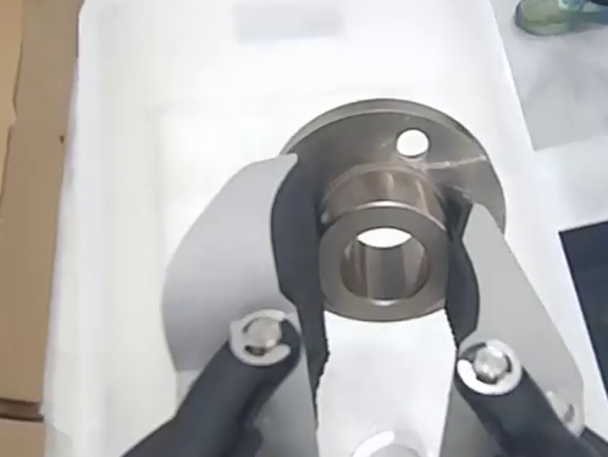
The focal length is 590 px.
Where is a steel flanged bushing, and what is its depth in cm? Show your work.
Position in the image: (392, 171)
Edges: (374, 100), (431, 312)
Span in the image = sqrt((431 - 374)**2 + (312 - 100)**2) = 220 px
Real span ~ 5.0 cm
Distance from the camera = focal length * real span / span in the image = 590 * 5.0 / 220 = 13.4 cm
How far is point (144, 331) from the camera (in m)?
0.312
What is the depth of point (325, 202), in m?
0.128
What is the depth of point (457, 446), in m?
0.093
